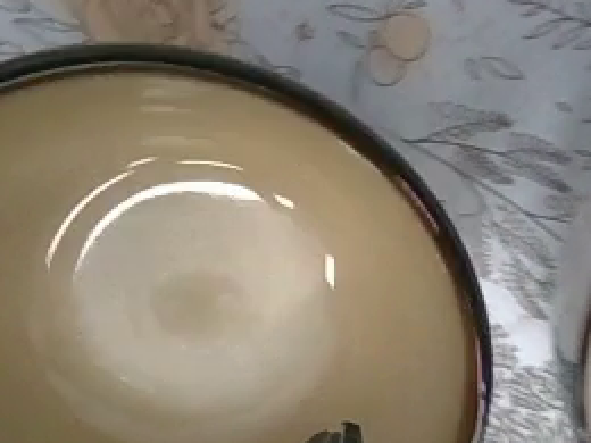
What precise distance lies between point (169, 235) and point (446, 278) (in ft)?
0.185

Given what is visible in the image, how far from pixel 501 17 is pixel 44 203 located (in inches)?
3.87

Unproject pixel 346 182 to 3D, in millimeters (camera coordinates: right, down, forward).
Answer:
(10, -7, 176)

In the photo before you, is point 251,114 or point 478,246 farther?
point 478,246

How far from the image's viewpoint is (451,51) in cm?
21.1

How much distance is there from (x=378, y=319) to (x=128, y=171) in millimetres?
52

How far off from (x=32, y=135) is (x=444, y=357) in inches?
3.09

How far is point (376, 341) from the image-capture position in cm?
18.6

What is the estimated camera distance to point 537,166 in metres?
0.217

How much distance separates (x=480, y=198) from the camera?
21.9 centimetres

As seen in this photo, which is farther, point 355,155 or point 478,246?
point 478,246

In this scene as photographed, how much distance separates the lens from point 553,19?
0.208m

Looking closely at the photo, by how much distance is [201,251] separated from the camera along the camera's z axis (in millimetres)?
196

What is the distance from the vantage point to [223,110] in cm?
17.3

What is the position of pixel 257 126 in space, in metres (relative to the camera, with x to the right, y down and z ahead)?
(-0.005, -0.016, 0.175)

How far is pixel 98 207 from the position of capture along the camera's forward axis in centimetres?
19.2

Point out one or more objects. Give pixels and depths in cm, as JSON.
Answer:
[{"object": "brown bowl", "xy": [139, 321], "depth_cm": 19.9}]
